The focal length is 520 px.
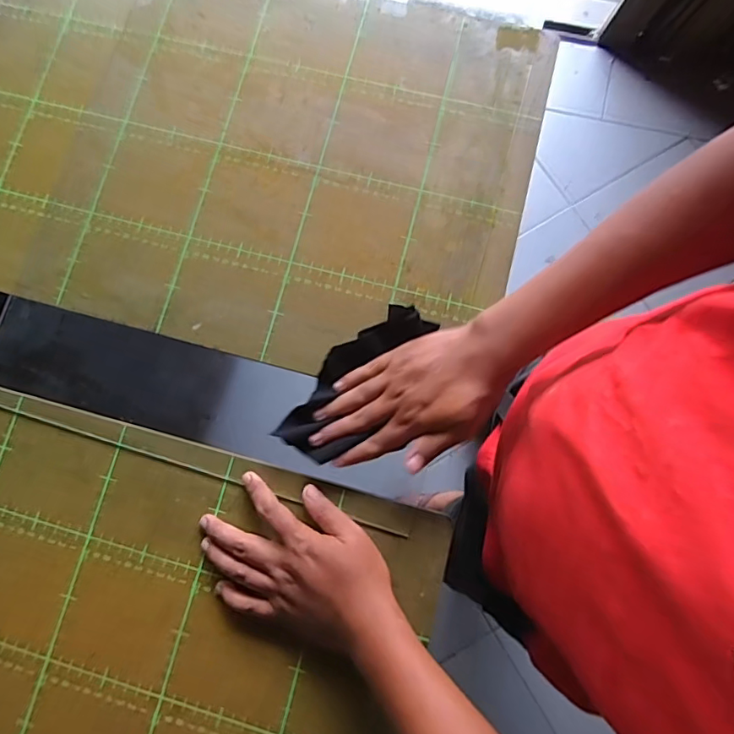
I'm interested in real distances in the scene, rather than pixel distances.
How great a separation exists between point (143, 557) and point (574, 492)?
1.155ft

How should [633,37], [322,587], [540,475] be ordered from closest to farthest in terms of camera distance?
[540,475] < [322,587] < [633,37]

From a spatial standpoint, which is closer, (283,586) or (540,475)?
(540,475)

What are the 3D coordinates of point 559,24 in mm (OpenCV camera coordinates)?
(585, -1049, 1569)

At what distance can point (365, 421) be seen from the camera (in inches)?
17.35

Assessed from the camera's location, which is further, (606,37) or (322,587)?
(606,37)

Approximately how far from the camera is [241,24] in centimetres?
51.4

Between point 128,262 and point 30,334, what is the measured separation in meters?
0.109

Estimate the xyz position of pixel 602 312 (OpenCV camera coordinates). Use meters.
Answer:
(0.173, -0.042, 0.397)

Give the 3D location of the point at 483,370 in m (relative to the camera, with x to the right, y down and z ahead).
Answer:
(0.090, 0.001, 0.415)

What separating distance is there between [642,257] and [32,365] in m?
0.509

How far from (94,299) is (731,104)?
1859mm

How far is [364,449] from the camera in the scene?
442 mm

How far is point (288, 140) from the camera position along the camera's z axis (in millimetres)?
499

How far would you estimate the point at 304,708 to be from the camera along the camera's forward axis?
43.9 cm

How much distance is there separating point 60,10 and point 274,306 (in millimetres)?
411

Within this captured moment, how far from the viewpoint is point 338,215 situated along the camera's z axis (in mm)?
491

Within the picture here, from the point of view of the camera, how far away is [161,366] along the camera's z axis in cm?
46.5

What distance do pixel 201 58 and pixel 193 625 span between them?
53.9cm

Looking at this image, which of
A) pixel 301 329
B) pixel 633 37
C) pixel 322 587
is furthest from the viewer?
pixel 633 37

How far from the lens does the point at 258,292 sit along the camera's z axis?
480 mm

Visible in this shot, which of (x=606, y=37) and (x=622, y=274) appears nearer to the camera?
(x=622, y=274)

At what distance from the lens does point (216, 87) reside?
49.9 cm
